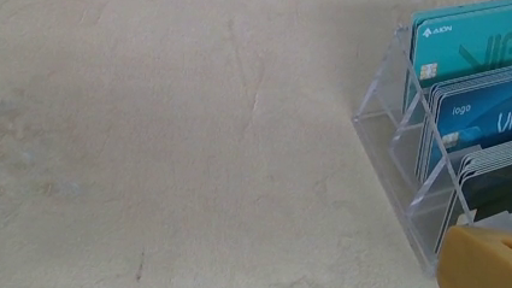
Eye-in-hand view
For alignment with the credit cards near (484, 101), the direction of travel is right.
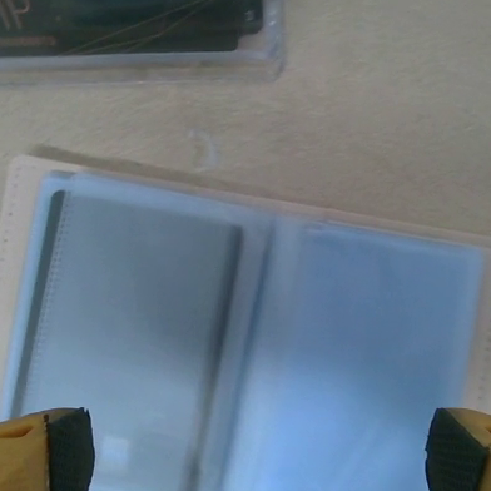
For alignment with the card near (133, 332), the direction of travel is left.
